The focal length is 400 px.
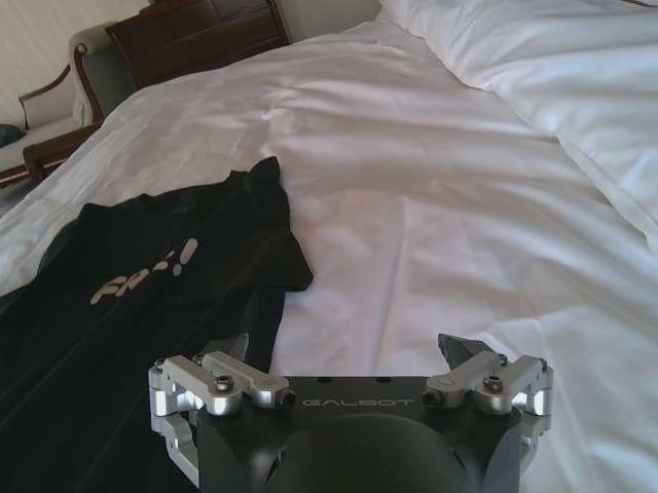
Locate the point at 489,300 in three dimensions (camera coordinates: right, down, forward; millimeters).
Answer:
(132, 41, 322)

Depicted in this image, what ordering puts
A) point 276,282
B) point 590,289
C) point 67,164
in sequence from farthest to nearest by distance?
point 67,164 > point 276,282 > point 590,289

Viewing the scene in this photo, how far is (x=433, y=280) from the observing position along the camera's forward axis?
353 millimetres

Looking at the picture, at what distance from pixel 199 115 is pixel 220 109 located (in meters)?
0.06

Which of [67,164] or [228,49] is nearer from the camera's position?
[67,164]

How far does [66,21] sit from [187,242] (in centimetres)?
356.2

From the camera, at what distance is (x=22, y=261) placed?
24.77 inches

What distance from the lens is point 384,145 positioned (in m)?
0.57

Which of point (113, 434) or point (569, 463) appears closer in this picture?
point (569, 463)

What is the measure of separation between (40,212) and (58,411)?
0.63 meters

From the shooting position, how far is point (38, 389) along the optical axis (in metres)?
0.37

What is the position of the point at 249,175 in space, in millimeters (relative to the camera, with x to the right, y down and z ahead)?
(-108, -106, 575)

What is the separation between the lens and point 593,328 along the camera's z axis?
0.28 m

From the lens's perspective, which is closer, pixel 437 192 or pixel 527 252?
pixel 527 252

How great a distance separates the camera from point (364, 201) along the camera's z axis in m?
0.48

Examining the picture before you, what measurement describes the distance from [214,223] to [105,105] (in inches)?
112.22

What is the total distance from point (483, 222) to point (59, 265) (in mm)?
539

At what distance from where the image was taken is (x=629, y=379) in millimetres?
245

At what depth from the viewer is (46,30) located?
306.4 cm

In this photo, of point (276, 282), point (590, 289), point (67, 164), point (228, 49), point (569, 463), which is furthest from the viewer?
point (228, 49)

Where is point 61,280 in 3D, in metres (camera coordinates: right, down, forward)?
(-0.352, 0.042, 0.533)

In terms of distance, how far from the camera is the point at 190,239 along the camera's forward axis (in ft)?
1.65

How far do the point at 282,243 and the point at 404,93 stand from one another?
15.43 inches
